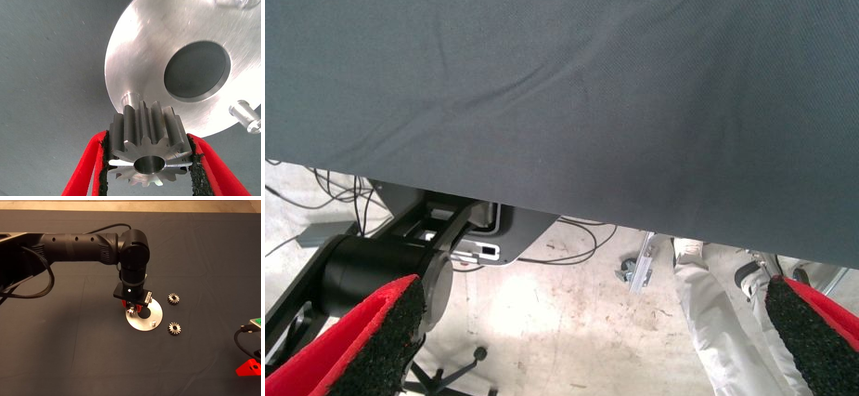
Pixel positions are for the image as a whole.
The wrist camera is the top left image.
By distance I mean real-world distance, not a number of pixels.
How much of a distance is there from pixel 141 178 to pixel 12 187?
0.185 m

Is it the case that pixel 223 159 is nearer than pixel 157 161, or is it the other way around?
pixel 157 161

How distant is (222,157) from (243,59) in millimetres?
117

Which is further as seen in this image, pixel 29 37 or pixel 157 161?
pixel 29 37

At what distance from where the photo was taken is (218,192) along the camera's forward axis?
2.53 inches

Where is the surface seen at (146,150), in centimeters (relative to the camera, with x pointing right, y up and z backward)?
(0.7, -2.4, -7.8)

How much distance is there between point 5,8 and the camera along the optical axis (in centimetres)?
10.2

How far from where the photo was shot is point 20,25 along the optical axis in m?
0.107

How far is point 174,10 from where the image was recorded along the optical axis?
0.336ft

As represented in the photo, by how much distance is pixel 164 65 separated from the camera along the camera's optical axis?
0.122 m

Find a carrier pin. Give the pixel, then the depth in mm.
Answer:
(130, 97), 128 mm

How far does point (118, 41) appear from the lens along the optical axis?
111 millimetres

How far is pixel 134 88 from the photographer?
0.426ft

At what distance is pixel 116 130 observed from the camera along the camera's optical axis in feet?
0.281

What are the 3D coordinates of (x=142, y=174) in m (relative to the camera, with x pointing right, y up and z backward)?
(0.006, -0.039, -0.088)

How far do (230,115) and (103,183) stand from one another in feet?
0.420

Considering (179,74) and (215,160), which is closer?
(215,160)

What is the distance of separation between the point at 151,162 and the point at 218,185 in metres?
0.034
